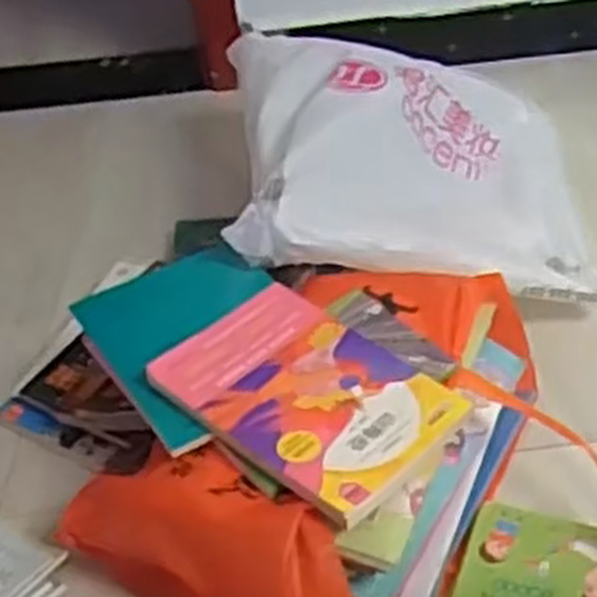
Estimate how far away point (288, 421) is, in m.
0.81
